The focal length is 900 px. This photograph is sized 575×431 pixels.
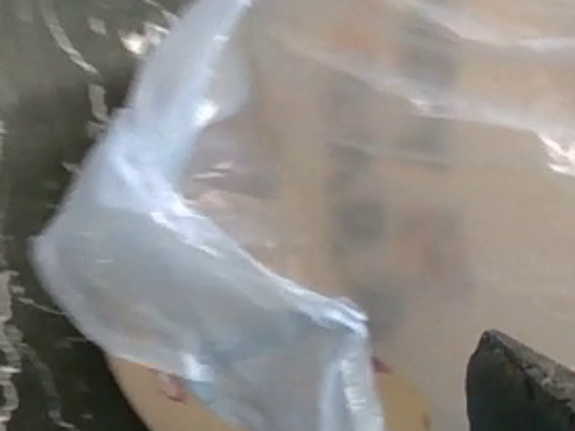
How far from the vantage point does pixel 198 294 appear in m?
0.174

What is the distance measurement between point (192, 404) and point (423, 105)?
18.1cm

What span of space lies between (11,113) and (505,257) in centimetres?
22.9

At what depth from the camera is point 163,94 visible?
16.8 cm

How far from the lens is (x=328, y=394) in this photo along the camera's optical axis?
0.184m

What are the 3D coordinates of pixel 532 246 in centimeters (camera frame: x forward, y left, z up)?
(16.8, -4.4, -0.6)

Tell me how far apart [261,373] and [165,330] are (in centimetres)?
2.2

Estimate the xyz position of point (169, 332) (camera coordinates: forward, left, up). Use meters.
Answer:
(0.181, 0.024, -0.024)

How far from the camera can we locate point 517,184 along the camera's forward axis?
16.7 cm

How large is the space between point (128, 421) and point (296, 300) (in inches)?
8.11

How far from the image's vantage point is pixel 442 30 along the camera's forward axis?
6.61 inches

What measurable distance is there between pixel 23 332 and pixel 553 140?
0.753 feet

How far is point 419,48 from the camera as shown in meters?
0.170

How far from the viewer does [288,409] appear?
0.189 meters

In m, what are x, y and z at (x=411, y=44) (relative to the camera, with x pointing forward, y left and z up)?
(0.171, -0.023, 0.032)

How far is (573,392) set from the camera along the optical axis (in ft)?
0.372

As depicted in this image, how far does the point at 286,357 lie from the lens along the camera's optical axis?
18.2 cm
